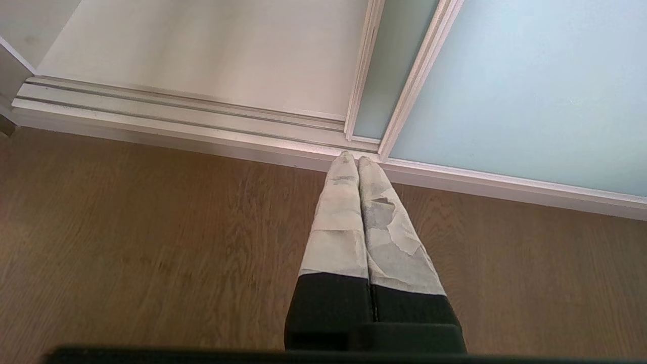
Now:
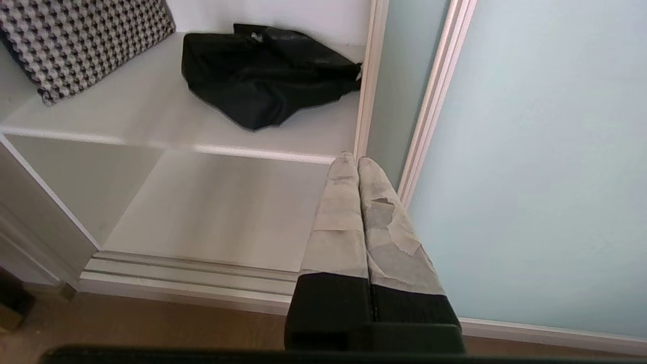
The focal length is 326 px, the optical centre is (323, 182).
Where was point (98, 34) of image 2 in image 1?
out of view
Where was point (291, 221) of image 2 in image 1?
[287, 52]
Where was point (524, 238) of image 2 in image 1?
out of view
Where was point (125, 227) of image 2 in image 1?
[66, 47]
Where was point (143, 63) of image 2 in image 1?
out of view
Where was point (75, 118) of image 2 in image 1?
out of view
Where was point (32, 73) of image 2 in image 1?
out of view
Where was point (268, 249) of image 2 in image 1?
[256, 84]
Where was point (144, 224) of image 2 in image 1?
[92, 44]
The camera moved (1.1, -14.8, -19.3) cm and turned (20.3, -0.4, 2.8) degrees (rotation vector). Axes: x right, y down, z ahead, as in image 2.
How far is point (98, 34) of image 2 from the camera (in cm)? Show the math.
In image 1: out of view, so can't triangulate
Estimated depth ≈ 72.6 cm
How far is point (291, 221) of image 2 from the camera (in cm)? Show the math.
In image 1: (287, 52)
Lens distortion: small
Corrected for the turn = (287, 52) rotated by (-20.3, 0.4, -2.8) degrees = (289, 175)
Shift in y = 175 - 221 = -46 px
Pixels from centre = 175 - 182 = -7 px
Depth = (focal length · move down - pixels from centre · move ahead) / shift = (326 · (-14.8) - (-7) · (-19.3)) / (-46) = (-4824.8 - 135.1) / (-46) = -4959.9 / (-46) = 107.8 cm
